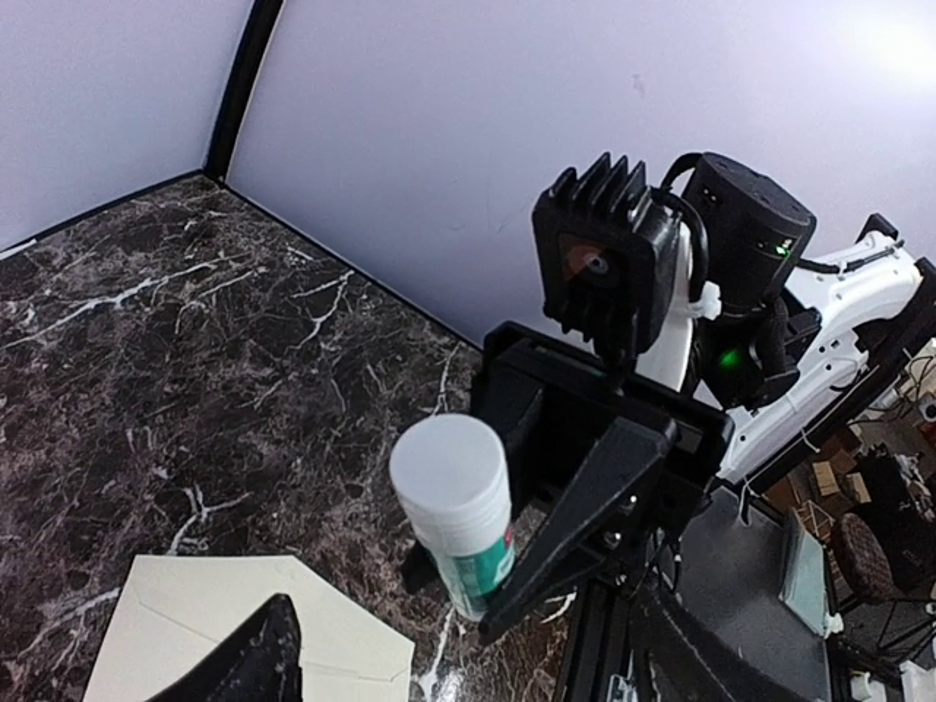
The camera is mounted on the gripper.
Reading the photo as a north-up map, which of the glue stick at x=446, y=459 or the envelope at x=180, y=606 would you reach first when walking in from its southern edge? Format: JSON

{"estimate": "the envelope"}

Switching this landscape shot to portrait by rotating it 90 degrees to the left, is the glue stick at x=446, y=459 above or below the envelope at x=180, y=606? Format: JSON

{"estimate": "above"}

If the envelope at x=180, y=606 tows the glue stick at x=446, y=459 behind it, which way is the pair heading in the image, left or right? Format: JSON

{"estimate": "left"}

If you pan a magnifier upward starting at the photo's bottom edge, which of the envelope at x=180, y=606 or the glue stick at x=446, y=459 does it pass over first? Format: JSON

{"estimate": "the envelope"}

